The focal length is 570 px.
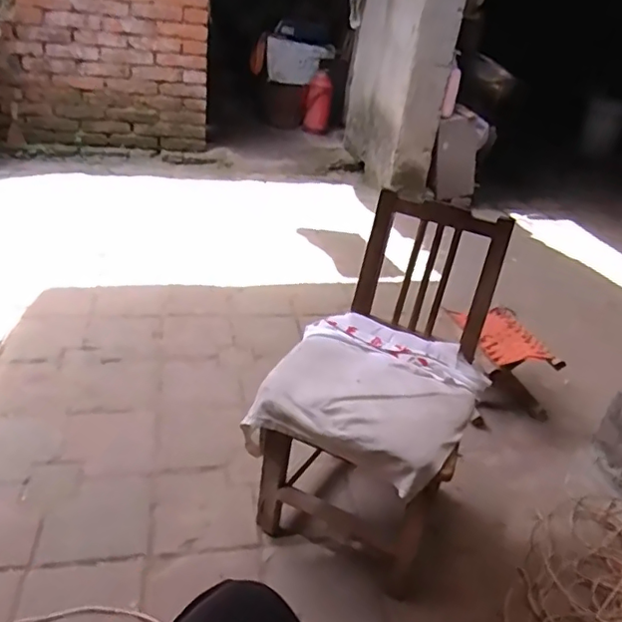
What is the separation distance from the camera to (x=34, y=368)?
150.1cm

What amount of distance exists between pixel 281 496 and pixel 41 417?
65.1 cm

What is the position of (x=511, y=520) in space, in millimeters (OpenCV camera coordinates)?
(431, 450, 1232)

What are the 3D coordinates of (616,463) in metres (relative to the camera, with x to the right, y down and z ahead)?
(0.720, 0.358, 1.355)

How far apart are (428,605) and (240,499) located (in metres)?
0.409

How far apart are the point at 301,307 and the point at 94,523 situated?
3.508 feet

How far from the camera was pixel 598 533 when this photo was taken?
4.134 ft

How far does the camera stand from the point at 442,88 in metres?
2.711

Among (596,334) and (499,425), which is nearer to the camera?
(499,425)

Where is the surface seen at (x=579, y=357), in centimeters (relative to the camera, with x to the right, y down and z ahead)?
(116.7, 20.1, 249.5)

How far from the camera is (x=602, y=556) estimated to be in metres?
1.178

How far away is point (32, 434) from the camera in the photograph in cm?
128.5

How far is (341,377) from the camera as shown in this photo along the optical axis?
103.1 centimetres

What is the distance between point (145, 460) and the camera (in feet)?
4.272

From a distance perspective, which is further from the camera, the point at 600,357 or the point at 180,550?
the point at 600,357

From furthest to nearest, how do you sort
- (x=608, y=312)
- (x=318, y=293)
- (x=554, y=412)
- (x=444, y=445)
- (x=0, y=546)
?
(x=608, y=312)
(x=318, y=293)
(x=554, y=412)
(x=0, y=546)
(x=444, y=445)

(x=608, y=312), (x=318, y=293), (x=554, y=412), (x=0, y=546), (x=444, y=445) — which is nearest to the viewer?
(x=444, y=445)

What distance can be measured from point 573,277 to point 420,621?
192.6cm

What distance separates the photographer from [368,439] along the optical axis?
0.917 metres

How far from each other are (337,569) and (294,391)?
0.365 metres

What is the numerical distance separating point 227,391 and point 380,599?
665 millimetres

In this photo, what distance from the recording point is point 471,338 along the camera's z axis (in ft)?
3.698

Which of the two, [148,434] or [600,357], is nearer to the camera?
[148,434]
